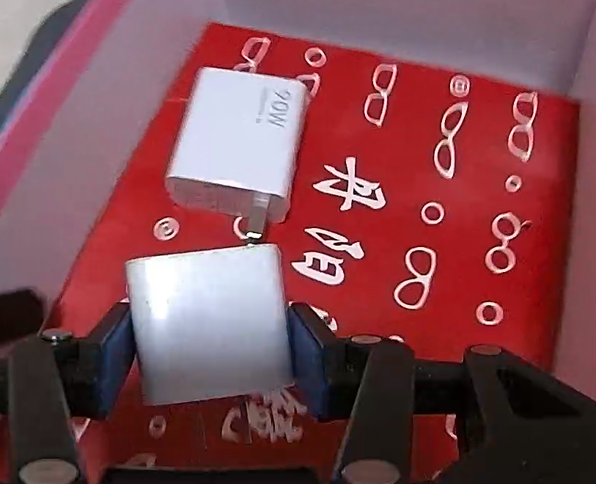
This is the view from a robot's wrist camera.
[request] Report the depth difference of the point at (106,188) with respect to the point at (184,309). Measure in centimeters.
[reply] 11.4 centimetres
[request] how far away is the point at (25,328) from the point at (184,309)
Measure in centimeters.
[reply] 9.5 centimetres
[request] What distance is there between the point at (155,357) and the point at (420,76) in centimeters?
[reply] 19.0 centimetres
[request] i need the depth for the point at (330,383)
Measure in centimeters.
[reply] 10.0 centimetres
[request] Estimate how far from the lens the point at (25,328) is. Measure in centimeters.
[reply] 18.5 centimetres
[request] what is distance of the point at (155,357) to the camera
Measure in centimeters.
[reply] 12.6 centimetres
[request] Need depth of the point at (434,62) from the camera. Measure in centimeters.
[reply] 27.7 centimetres
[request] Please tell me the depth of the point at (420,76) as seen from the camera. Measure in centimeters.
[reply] 25.2 centimetres
